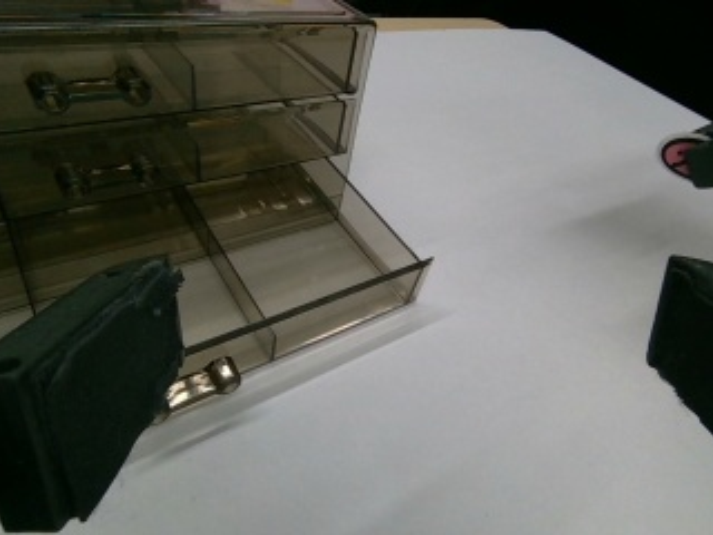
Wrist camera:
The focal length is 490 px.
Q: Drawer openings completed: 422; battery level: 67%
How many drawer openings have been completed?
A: 422 drawer openings
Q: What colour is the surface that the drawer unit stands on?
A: The surface is white.
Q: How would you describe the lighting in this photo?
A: Rather dim, with soft shadows.
Q: distance between the point at (678, 154) and the spot at (190, 32)? [cm] Digits only.
A: 23.0
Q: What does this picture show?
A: A see-through, smoky plastic drawer unit with its lowest visible drawer pulled open stands on a white surface, with dark gripper fingers at the edges of the view.
Q: Say how much deeper the spot at (560, 132) sits than the spot at (315, 460). [cm] Digits only.
A: 24.0
